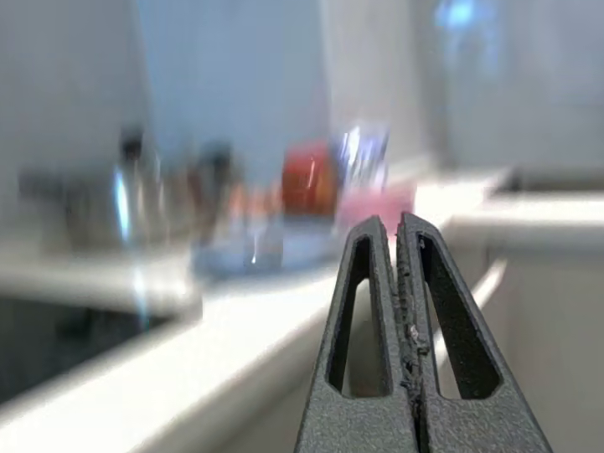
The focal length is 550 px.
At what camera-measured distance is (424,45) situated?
3.990ft

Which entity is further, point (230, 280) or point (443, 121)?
point (443, 121)

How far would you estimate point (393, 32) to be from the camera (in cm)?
107.5

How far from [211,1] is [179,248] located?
454 mm

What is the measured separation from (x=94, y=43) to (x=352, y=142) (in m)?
0.502

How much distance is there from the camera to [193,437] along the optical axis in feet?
1.212

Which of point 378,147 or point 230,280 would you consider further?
point 378,147

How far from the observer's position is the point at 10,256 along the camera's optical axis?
0.855 m

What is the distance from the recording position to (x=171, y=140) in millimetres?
1114

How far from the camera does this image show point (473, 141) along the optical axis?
1.393 meters

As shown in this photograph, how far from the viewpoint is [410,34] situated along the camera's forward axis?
115.4 centimetres

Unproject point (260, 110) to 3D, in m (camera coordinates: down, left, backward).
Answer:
(-0.208, 0.073, -0.984)

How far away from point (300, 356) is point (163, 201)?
0.439 m

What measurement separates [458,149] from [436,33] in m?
0.309

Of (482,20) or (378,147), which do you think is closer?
(378,147)

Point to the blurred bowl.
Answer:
(379, 200)

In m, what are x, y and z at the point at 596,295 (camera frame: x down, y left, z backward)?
(0.105, -0.449, -0.787)

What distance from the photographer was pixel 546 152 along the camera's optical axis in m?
1.304
